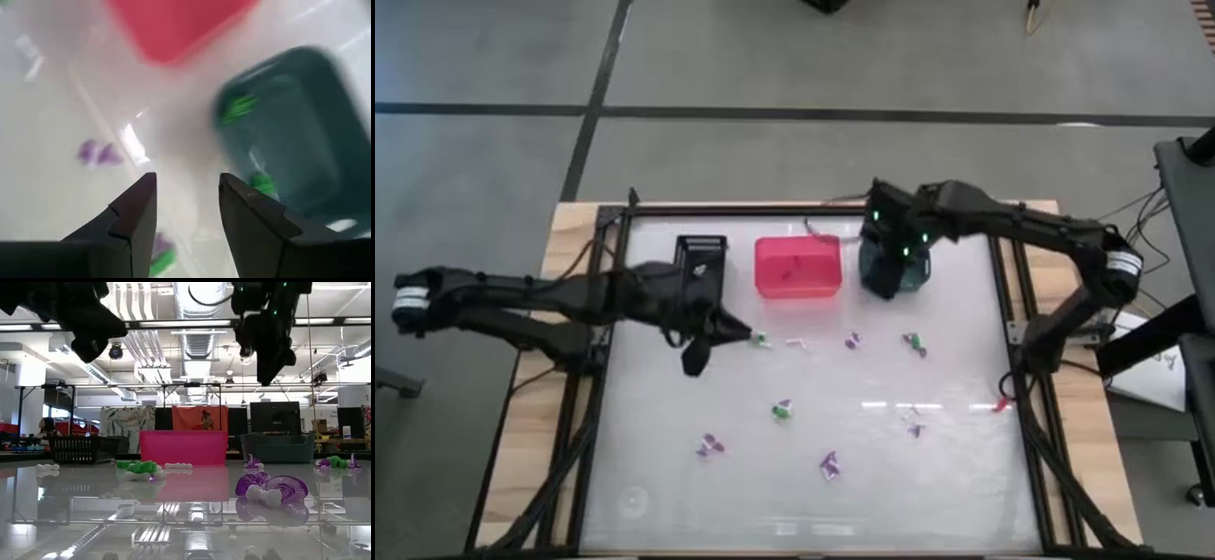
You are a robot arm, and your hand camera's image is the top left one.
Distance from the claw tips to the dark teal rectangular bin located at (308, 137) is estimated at 189 mm.
